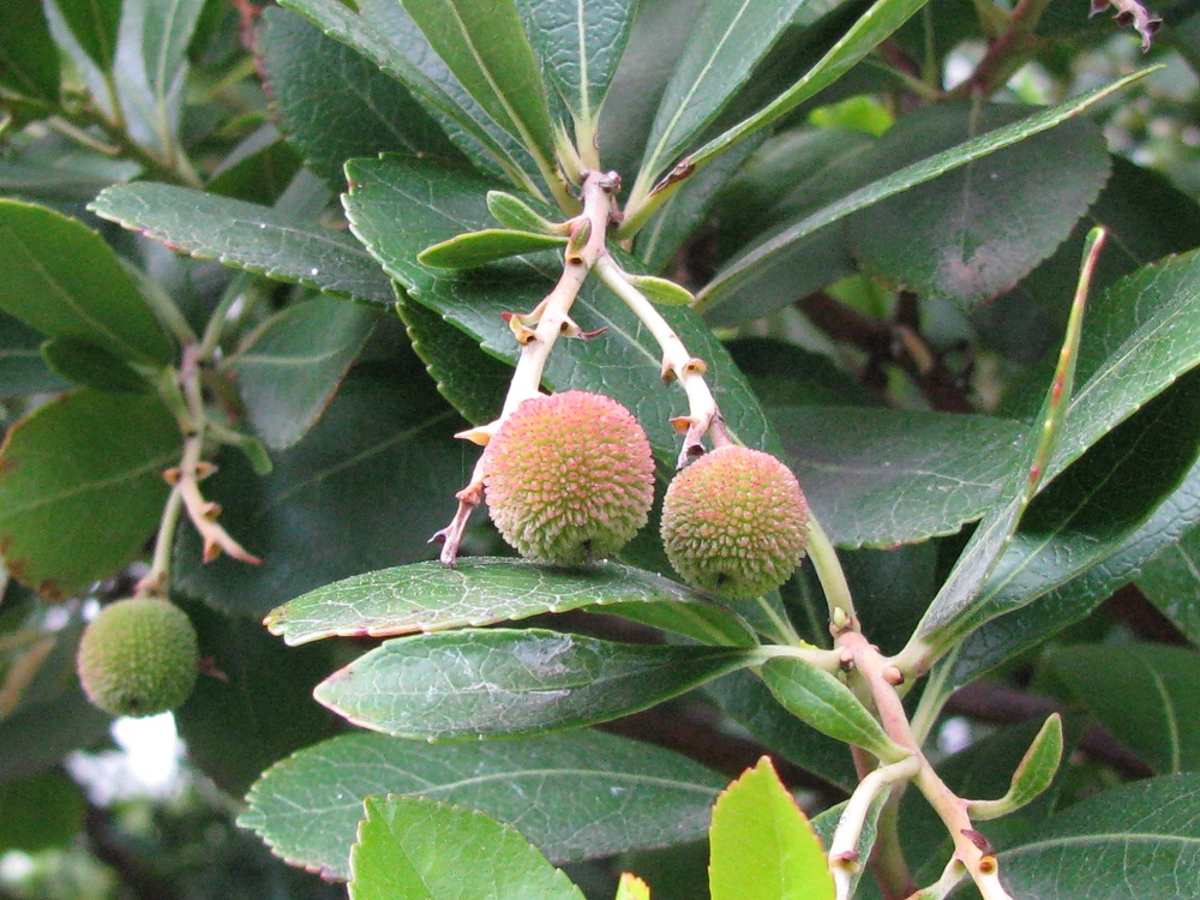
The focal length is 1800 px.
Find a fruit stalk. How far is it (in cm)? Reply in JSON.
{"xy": [539, 341], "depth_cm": 18.3}
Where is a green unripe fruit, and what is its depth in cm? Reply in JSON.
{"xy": [569, 478], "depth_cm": 17.4}
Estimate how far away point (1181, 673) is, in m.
0.258
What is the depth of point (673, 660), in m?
0.185
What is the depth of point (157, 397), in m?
0.270
